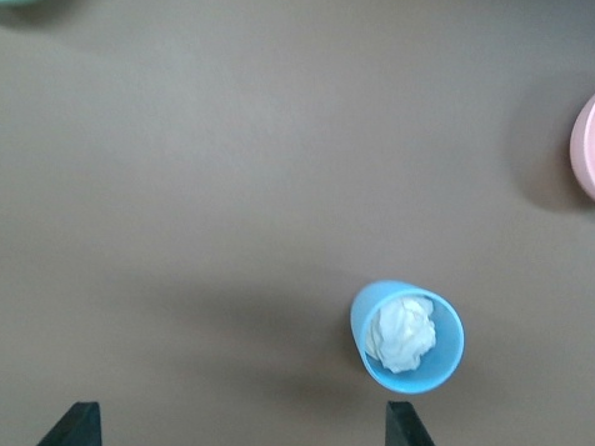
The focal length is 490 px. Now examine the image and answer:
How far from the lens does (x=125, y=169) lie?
437 millimetres

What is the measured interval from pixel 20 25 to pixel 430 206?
0.409 m

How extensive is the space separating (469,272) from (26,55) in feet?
1.493

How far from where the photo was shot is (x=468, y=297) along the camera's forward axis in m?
0.469

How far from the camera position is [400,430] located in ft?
0.429

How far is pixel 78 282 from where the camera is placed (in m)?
0.439

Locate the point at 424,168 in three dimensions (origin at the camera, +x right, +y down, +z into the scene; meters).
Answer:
(0.118, -0.051, 0.458)

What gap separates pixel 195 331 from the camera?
0.451 m

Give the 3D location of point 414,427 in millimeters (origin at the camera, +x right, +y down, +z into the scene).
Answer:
(31, 55, 130)

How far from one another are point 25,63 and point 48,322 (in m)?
0.239

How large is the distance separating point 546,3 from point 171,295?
0.442m

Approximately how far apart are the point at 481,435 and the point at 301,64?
397 millimetres

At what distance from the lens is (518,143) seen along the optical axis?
0.464 meters

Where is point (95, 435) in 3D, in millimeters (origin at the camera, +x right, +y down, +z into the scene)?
(-62, 65, 144)

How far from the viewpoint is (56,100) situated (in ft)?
1.406

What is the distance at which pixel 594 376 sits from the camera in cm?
48.4

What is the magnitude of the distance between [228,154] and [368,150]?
0.129 meters

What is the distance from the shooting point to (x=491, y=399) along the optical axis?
1.564 feet
